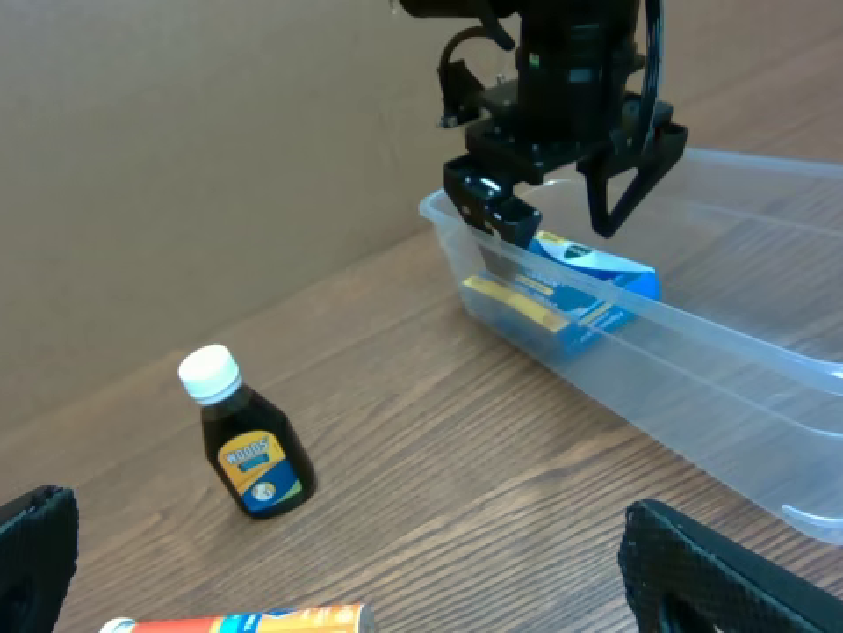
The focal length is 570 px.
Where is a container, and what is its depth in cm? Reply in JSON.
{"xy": [750, 368], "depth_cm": 20.3}
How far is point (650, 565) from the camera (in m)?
0.086
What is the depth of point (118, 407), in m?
0.553
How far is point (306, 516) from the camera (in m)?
0.341
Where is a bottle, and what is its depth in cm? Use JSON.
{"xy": [259, 458], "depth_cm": 32.6}
